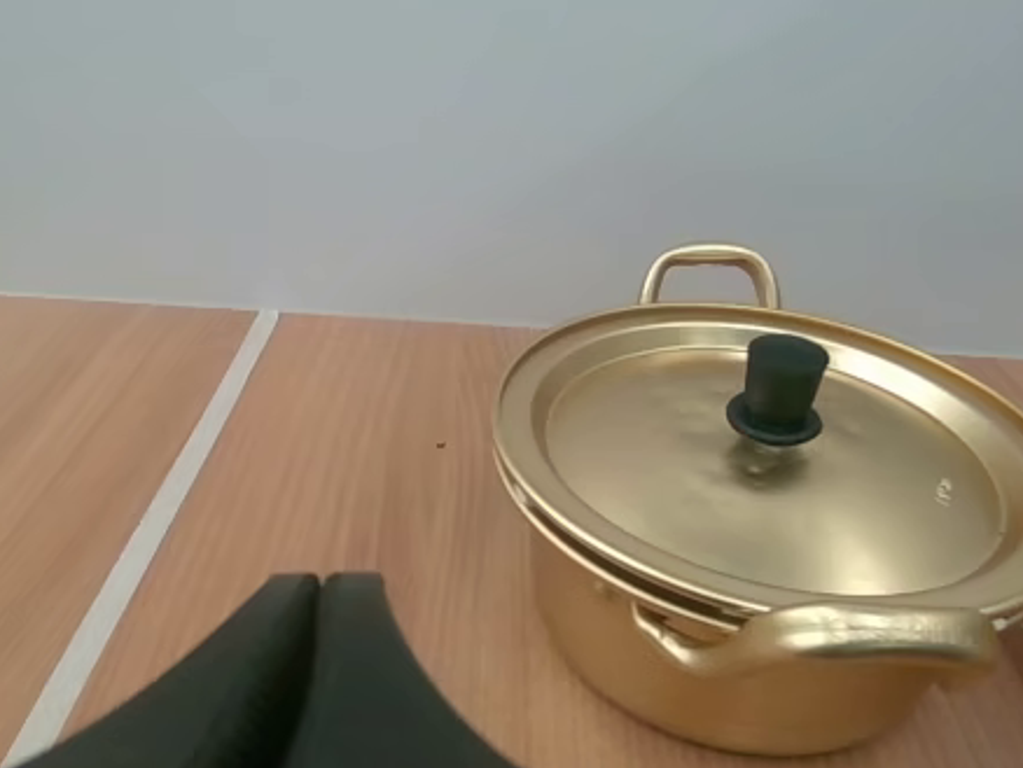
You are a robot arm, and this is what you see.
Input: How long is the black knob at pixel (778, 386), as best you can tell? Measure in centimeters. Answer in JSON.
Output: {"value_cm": 3.4}
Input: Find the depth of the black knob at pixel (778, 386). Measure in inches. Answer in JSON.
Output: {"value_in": 10.4}
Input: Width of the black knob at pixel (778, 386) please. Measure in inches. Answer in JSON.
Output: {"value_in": 0.8}
